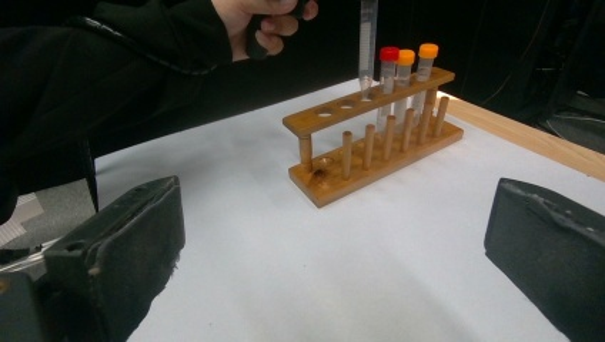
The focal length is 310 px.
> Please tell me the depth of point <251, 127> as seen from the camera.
Approx. 49.4 centimeters.
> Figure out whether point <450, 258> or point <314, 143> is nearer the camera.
Point <450, 258>.
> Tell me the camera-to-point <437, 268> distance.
Approx. 27.1 centimeters.
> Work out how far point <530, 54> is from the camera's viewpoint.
Approx. 123.2 centimeters.
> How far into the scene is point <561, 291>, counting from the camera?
Approx. 6.6 centimeters.
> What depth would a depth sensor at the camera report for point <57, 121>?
Approx. 29.5 centimeters.
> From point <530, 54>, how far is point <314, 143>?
Approx. 127.0 centimeters.
